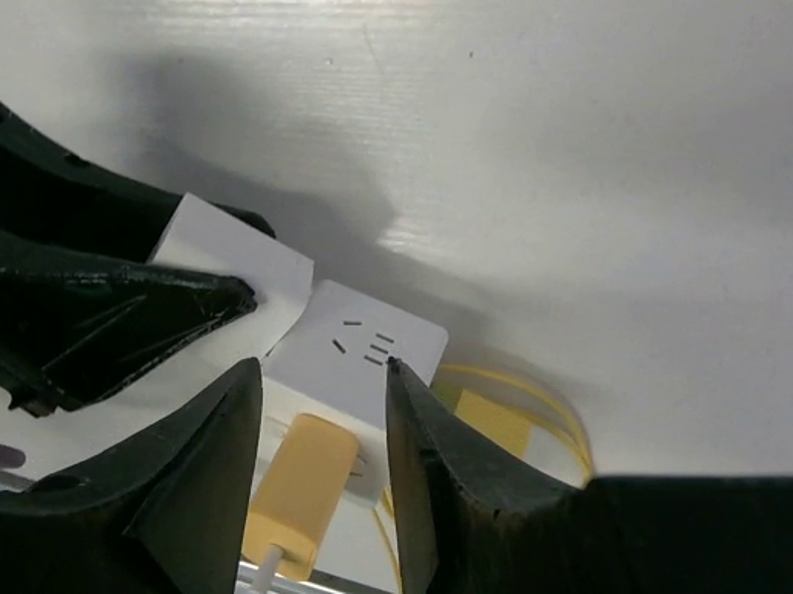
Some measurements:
Would a 8 centimetres advance of the gripper leave its fingertips short of the spot where they're even with the white cube socket adapter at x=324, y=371? True or false?
Answer:
False
Express, in the camera's frame, the shift needed to bring the yellow plug at x=301, y=489 to the location of the white cube socket adapter at x=324, y=371: left/right, up/down, forward/back. Use centimeters.
Answer:
Right 0.7 centimetres, up 3.5 centimetres, forward 2.2 centimetres
